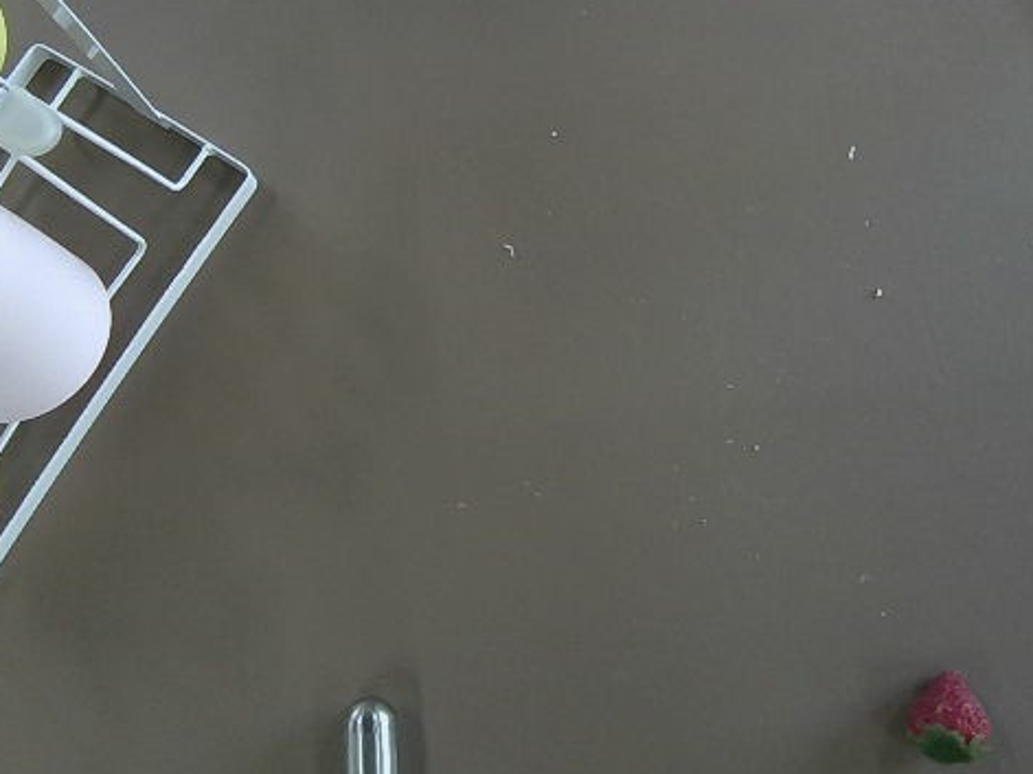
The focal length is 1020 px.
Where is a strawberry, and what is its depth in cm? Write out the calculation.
Pixel: (948, 724)
Edges: (918, 744), (979, 702)
Apparent size = √((979 − 918)² + (744 − 702)²) = 74 px
Real size ≈ 3.2 cm
Distance from the camera = focal length × real size ÷ apparent size = 1020 × 3.2 ÷ 74 = 44.1 cm
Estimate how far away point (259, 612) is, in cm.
45.9
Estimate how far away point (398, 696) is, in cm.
45.2
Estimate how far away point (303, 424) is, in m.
0.476
